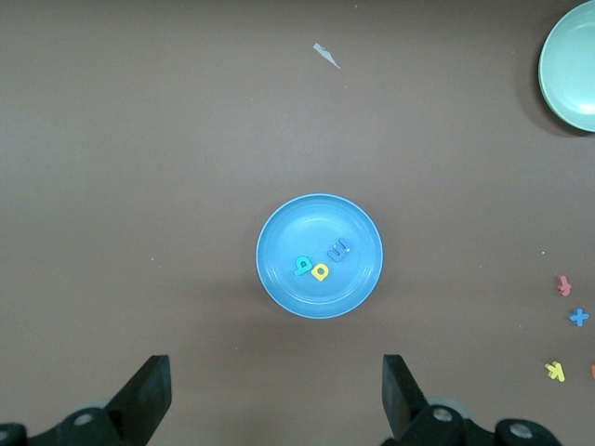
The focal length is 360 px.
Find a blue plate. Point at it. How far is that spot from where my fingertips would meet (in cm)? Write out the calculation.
Where the fingertips would meet: pixel (277, 363), depth ~ 16.4 cm
Blue plate: pixel (319, 246), depth ~ 57.8 cm
Forward = object depth - fingertip depth = 57.8 - 16.4 = 41.4 cm
Right of the fingertips ~ 4.1 cm
Down from the fingertips ~ -3.1 cm
Total distance = sqrt(forward**2 + right**2 + down**2) = sqrt(41.4**2 + 4.1**2 + (-3.1)**2) = 41.7 cm
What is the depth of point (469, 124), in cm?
57.2
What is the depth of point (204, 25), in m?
0.559
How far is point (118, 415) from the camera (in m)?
0.112
